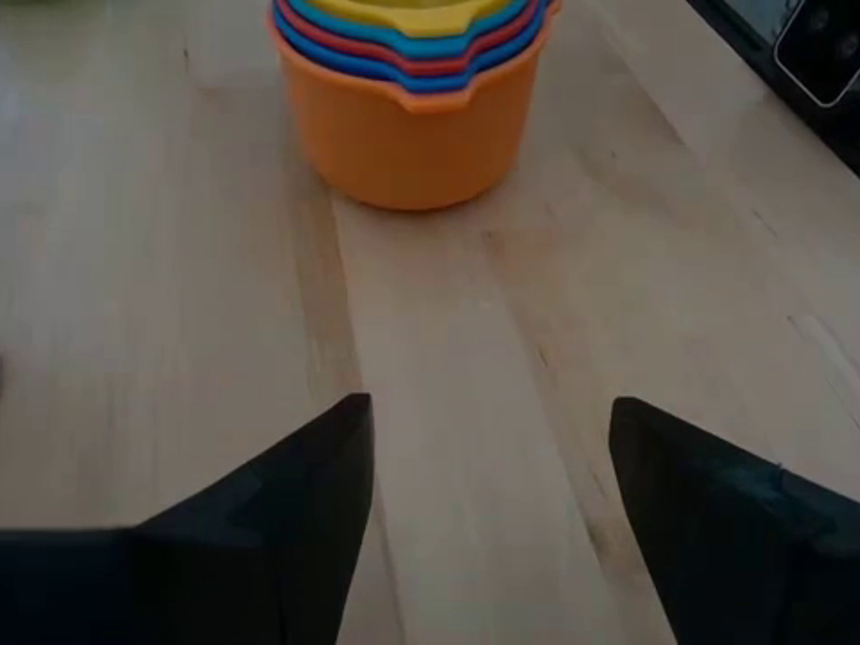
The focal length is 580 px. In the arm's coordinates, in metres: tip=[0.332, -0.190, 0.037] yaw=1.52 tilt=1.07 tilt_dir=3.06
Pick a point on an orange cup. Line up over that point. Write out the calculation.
Orange cup: at (409, 151)
Going straight down, the gripper lands at: (488, 509)
Gap right in the picture ≈ -0.022 m
Gap up in the picture ≈ 0.088 m
Picture right, in the arm's axes = (cos(yaw), sin(yaw)) = (cos(1.52), sin(1.52)) = (0.051, 0.999)
Picture up, in the arm's axes = (-sin(yaw), cos(yaw)) = (-0.999, 0.051)
Move = gap right * picture right + gap up * picture up = -0.022 * (0.051, 0.999) + 0.088 * (-0.999, 0.051) = (-0.089, -0.017) m
Target = tip + move = (0.332, -0.190) + (-0.089, -0.017) = (0.243, -0.207) m
Length of the move = sqrt((-0.089)^2 + (-0.017)^2) = 0.091 m
Already lined up (within 0.02 m)? 0.091 >= 0.02, so no
